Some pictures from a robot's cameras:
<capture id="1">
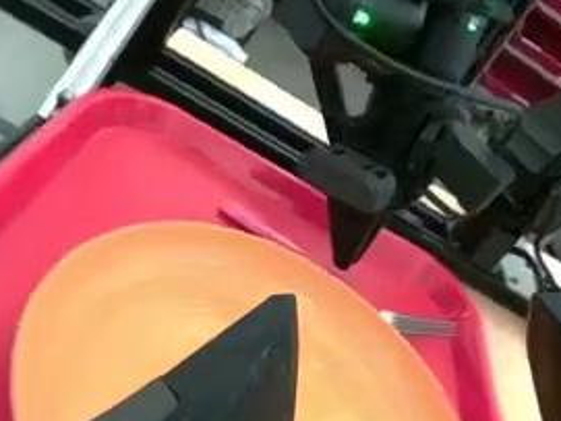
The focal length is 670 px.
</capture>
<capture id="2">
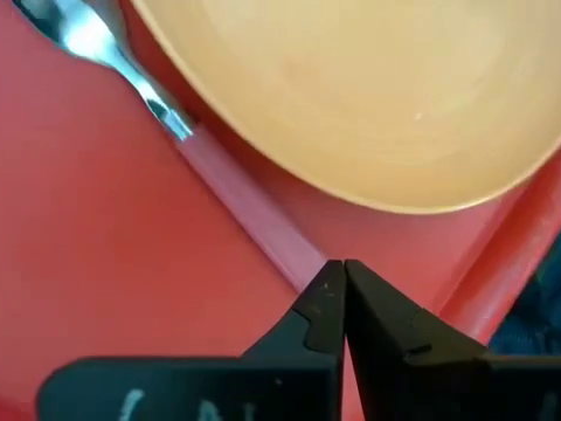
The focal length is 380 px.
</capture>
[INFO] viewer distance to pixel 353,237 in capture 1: 468 mm
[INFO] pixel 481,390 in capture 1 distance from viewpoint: 456 mm
